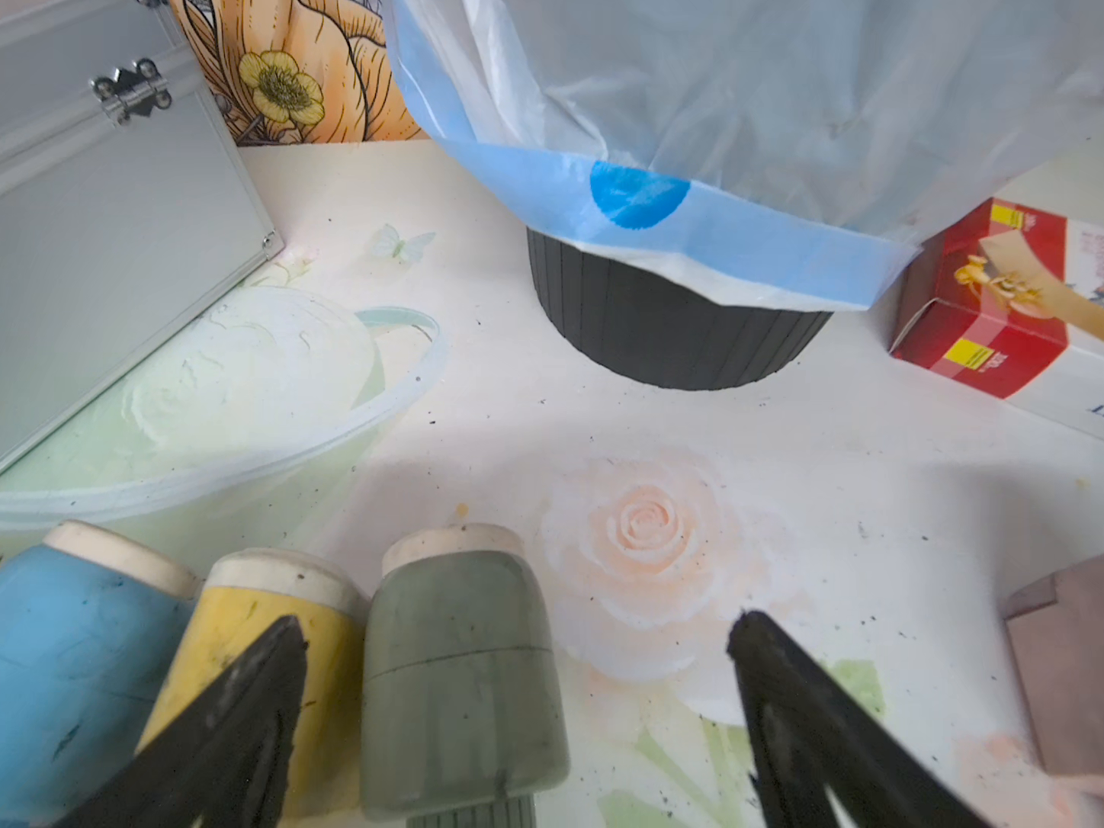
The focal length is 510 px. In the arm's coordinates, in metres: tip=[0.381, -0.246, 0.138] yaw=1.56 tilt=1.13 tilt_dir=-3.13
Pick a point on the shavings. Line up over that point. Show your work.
Shavings: at (864, 528)
Spot straight below the gripper: (533, 689)
Gap right in the image ≈ 0.152 m
Gap up in the image ≈ 0.070 m
Image right, in the arm's axes = (cos(yaw), sin(yaw)) = (cos(1.56), sin(1.56)) = (0.011, 1.000)
Image up, in the arm's axes = (-sin(yaw), cos(yaw)) = (-1.000, 0.011)
Move = gap right × image right + gap up × image up = 0.152 × (0.011, 1.000) + 0.070 × (-1.000, 0.011) = (-0.068, 0.153) m
New position = tip + move = (0.381, -0.246) + (-0.068, 0.153) = (0.313, -0.093) m
Distance to move = √((-0.068)² + 0.153²) = 0.167 m
Lined up to begin with (within 0.02 m)? 0.167 ≥ 0.02, so no
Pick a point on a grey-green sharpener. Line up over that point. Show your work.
Grey-green sharpener: at (460, 665)
Spot straight below the gripper: (533, 689)
Gap right in the image ≈ -0.019 m
Gap up in the image ≈ 0.005 m
Image right, in the arm's axes = (cos(yaw), sin(yaw)) = (cos(1.56), sin(1.56)) = (0.011, 1.000)
Image up, in the arm's axes = (-sin(yaw), cos(yaw)) = (-1.000, 0.011)
Move = gap right × image right + gap up × image up = -0.019 × (0.011, 1.000) + 0.005 × (-1.000, 0.011) = (-0.005, -0.019) m
New position = tip + move = (0.381, -0.246) + (-0.005, -0.019) = (0.376, -0.265) m
Distance to move = √((-0.005)² + (-0.019)²) = 0.01965 m
Lined up to begin with (within 0.02 m)? 0.01965 < 0.02, so yes
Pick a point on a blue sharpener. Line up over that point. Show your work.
Blue sharpener: at (33, 673)
Spot straight below the gripper: (533, 689)
Gap right in the image ≈ -0.137 m
Gap up in the image ≈ 0.004 m
Image right, in the arm's axes = (cos(yaw), sin(yaw)) = (cos(1.56), sin(1.56)) = (0.011, 1.000)
Image up, in the arm's axes = (-sin(yaw), cos(yaw)) = (-1.000, 0.011)
Move = gap right × image right + gap up × image up = -0.137 × (0.011, 1.000) + 0.004 × (-1.000, 0.011) = (-0.006, -0.137) m
New position = tip + move = (0.381, -0.246) + (-0.006, -0.137) = (0.375, -0.383) m
Distance to move = √((-0.006)² + (-0.137)²) = 0.137 m
Lined up to begin with (within 0.02 m)? 0.137 ≥ 0.02, so no
